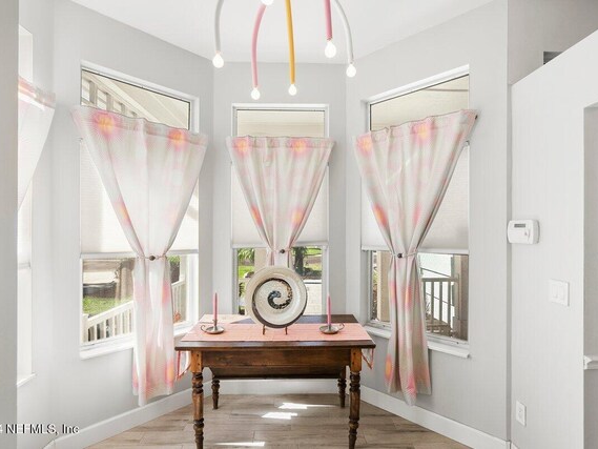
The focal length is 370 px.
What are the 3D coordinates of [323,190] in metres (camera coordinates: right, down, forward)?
(0.22, -0.30, 3.33)

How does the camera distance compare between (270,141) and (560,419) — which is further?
(270,141)

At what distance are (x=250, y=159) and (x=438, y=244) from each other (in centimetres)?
165

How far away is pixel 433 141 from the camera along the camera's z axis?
265 centimetres

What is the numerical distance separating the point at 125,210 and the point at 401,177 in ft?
6.69

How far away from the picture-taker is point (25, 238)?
225 centimetres

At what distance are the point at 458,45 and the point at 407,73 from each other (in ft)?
1.36

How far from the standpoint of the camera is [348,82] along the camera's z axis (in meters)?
3.30

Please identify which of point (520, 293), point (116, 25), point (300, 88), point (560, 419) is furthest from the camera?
point (300, 88)

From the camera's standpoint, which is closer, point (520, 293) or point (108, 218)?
point (520, 293)

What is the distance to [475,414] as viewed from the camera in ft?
8.24

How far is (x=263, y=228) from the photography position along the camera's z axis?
3.13m

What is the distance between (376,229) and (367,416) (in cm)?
149

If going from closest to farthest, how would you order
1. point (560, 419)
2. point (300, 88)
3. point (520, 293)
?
point (560, 419) < point (520, 293) < point (300, 88)

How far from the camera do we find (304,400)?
3162 mm

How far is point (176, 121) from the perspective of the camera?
3.14 meters

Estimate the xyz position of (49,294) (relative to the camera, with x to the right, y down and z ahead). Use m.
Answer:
(-1.59, 0.45, 2.36)

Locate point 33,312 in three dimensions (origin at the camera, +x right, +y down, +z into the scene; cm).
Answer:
(-161, 54, 225)

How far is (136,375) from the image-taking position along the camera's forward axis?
2691 mm

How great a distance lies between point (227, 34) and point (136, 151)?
1133mm

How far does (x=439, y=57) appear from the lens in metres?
2.72

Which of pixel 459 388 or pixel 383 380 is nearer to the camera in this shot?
pixel 459 388

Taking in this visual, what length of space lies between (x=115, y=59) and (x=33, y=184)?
1089 millimetres
